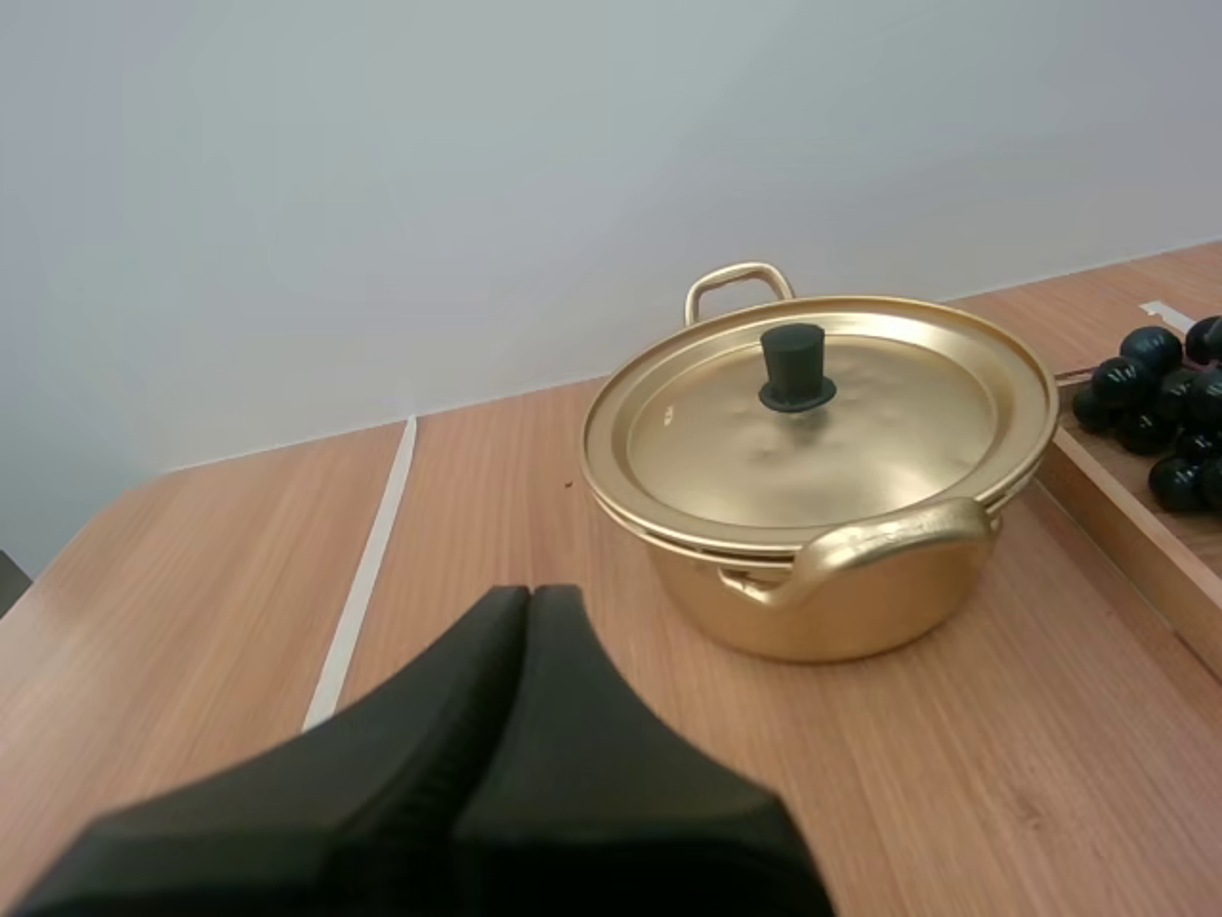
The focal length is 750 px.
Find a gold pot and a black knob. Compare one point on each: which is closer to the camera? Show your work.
Gold pot: pixel (812, 482), depth ≈ 24.2 cm
Black knob: pixel (795, 386), depth ≈ 26.8 cm
Comparison: 24.2 < 26.8
Closer to the camera: gold pot
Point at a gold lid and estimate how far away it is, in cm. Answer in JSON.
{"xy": [940, 411], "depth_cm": 25.9}
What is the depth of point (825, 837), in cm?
21.9
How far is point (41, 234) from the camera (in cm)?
43.0
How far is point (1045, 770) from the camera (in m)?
0.22
